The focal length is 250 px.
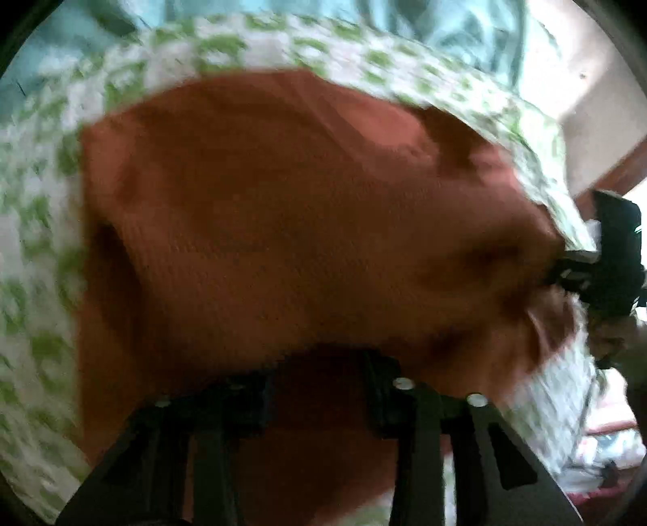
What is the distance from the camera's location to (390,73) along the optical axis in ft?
0.67

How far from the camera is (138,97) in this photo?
0.12 meters

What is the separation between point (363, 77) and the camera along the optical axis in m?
0.20

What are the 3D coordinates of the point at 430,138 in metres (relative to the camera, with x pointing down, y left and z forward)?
(-0.144, -0.120, 0.221)

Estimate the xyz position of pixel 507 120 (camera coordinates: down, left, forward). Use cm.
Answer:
(-28.5, -35.5, 30.1)

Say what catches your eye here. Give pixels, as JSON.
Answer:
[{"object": "green-and-white checked bedcover", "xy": [32, 227]}, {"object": "rust-red knit garment", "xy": [307, 227]}]

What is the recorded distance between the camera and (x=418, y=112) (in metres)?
0.23

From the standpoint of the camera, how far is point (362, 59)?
7.27 inches

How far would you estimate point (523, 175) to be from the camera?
0.28 metres

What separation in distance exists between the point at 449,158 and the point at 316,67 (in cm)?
16.0

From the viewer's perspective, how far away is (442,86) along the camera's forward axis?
0.23 m

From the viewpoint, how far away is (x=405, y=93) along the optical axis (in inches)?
8.90
